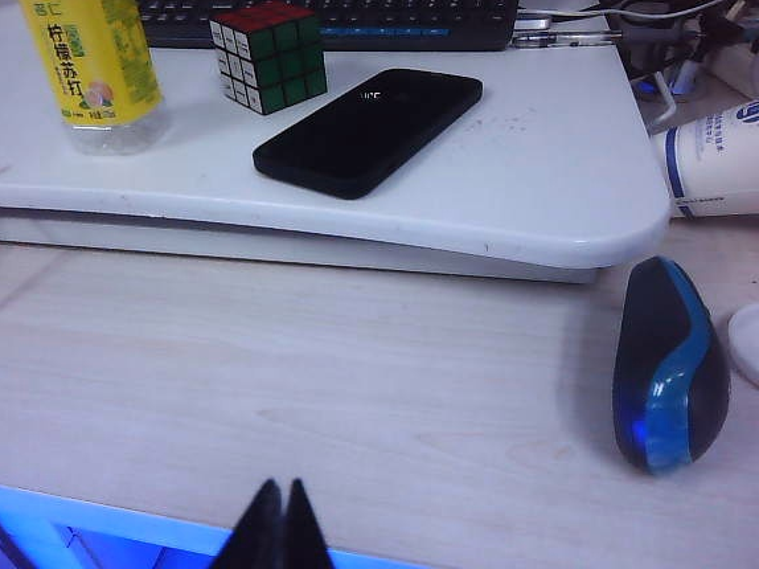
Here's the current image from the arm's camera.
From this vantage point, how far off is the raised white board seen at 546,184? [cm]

32.1

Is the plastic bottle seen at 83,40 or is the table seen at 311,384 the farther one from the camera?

plastic bottle

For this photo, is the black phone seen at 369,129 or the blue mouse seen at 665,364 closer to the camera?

blue mouse

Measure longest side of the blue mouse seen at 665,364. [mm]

84

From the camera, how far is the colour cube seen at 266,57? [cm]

41.3

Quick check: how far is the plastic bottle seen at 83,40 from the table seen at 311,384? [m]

0.240

